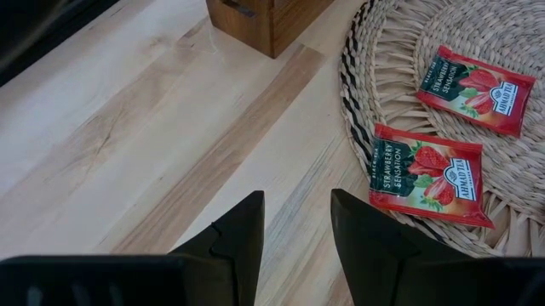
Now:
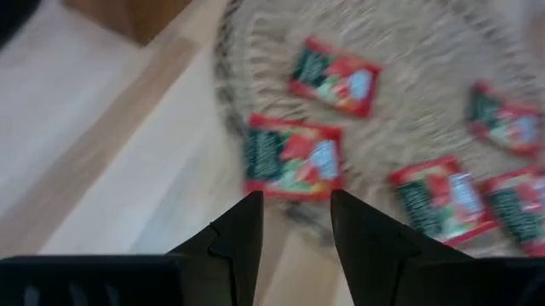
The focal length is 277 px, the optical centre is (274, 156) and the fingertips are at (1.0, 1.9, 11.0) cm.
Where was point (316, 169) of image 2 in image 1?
[450, 188]
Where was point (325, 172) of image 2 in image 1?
[461, 192]
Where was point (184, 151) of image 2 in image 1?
[307, 158]
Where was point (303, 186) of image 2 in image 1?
[434, 205]
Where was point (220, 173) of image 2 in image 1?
[341, 181]
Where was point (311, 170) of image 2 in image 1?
[443, 188]
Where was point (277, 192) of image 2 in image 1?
[403, 207]
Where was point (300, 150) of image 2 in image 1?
[430, 165]
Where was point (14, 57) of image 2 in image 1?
[174, 70]
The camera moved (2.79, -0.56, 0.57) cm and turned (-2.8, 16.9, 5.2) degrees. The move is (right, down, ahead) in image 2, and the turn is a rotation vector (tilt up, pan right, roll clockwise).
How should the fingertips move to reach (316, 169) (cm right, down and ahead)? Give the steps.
Same point in image 1: (450, 188)
Lens distortion: small
Corrected for the turn = (450, 188) rotated by (2.8, -16.9, -5.2) degrees = (352, 161)
Shift in x = 352 - 316 = 36 px
Pixels from centre = 352 - 274 = 78 px
Depth = (focal length * move right - pixels from centre * move ahead) / shift = (277 * 2.79 - 78 * 0.57) / 36 = (772.83 - 44.46) / 36 = 728.37 / 36 = 20.2 cm
Right of the camera = (x - centre x) * depth / focal length = (316 - 274) * 20.2 / 277 = 3.1 cm
Down from the camera = (y - centre y) * depth / focal length = (169 - 156) * 20.2 / 277 = 0.9 cm
Offset = (right, down, depth) - fingertips = (3.1, 0.9, 20.2) - (1.0, 1.9, 11.0) = (2.1, -1.0, 9.2) cm
Between the fingers? no
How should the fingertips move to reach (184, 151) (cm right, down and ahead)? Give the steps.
Same point in image 1: (307, 158)
Lens distortion: small
Corrected for the turn = (307, 158) rotated by (2.8, -16.9, -5.2) degrees = (224, 145)
Shift in x = 224 - 184 = 40 px
Pixels from centre = 224 - 274 = -50 px
Depth = (focal length * move right - pixels from centre * move ahead) / shift = (277 * 2.79 - (-50) * 0.57) / 40 = (772.83 - (-28.5)) / 40 = 801.33 / 40 = 20.0 cm
Right of the camera = (x - centre x) * depth / focal length = (184 - 274) * 20.0 / 277 = -6.5 cm
Down from the camera = (y - centre y) * depth / focal length = (151 - 156) * 20.0 / 277 = -0.4 cm
Offset = (right, down, depth) - fingertips = (-6.5, -0.4, 20.0) - (1.0, 1.9, 11.0) = (-7.5, -2.3, 9.0) cm
Between the fingers? no
